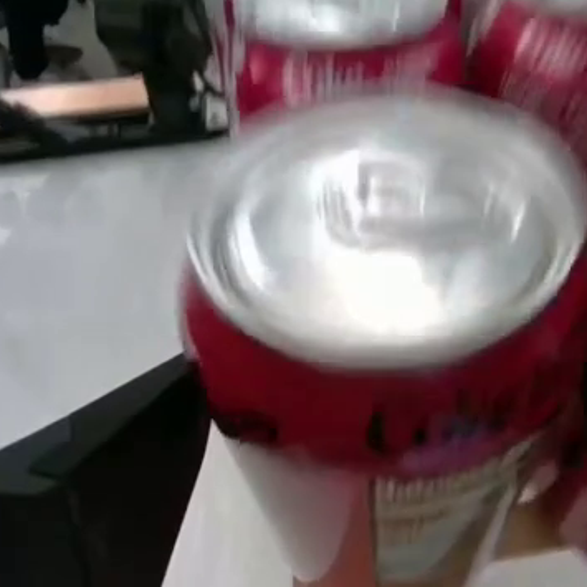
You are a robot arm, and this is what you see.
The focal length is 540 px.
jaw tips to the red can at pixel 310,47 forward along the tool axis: 41 millimeters
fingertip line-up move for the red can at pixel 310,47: Left by 19 millimeters, up by 64 millimeters
